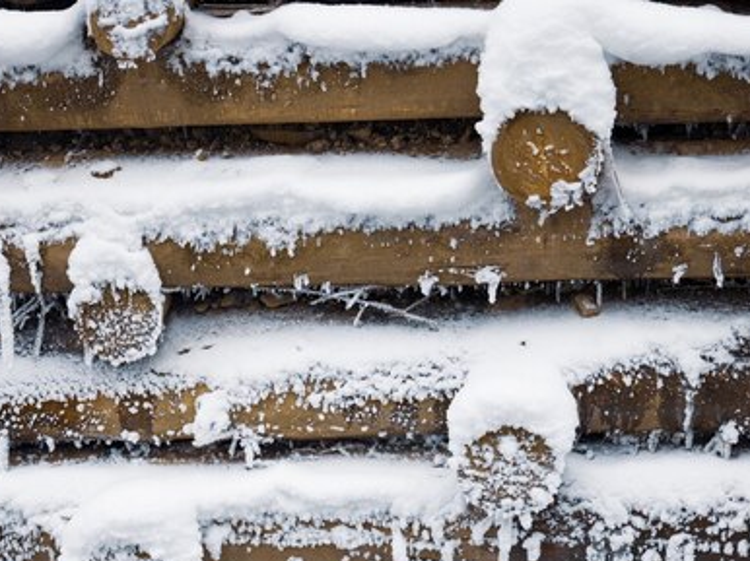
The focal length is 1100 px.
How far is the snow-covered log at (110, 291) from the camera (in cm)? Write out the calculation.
Opposite edges: (114, 237), (114, 366)
Real size ~ 33.8 cm
Size in the image = 366 - 237 = 129 px
Distance from the camera = focal length * real size / size in the image = 1100 * 33.8 / 129 = 288.2 cm
